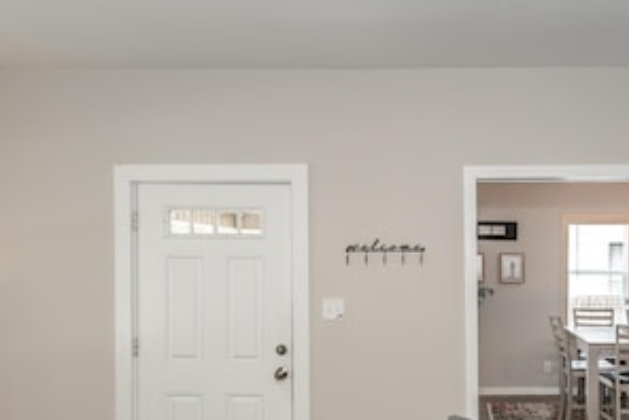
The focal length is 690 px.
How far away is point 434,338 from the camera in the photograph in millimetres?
3649

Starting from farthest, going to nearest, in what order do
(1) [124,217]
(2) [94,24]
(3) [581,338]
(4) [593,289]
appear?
(4) [593,289] → (3) [581,338] → (1) [124,217] → (2) [94,24]

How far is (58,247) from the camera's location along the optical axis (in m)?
3.91

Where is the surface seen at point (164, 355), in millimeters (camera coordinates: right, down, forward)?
(-815, 809, 3826)

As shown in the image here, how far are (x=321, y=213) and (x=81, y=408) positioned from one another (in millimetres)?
1685

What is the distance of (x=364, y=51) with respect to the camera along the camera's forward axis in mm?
3552

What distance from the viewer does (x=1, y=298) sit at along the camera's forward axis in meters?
3.90

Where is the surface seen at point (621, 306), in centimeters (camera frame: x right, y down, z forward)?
(352, 110, 761)

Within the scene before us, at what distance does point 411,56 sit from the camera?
3587 mm

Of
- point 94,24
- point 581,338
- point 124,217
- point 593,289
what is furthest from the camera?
point 593,289

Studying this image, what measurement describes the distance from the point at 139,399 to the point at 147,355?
0.25 meters

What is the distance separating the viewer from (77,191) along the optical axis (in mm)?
3933

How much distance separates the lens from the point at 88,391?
3.80 metres

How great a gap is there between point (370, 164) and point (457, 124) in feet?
1.69

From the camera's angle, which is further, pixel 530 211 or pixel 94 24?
pixel 530 211

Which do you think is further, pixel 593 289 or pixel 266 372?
pixel 593 289

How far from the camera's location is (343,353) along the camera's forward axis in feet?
12.1

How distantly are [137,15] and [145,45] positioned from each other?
39 cm

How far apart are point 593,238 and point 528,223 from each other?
0.80m

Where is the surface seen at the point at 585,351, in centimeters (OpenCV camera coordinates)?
(219, 114, 534)

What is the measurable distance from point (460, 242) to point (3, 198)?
2.48 meters

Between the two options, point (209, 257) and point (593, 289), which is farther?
point (593, 289)

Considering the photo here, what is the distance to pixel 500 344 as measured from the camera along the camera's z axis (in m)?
7.75
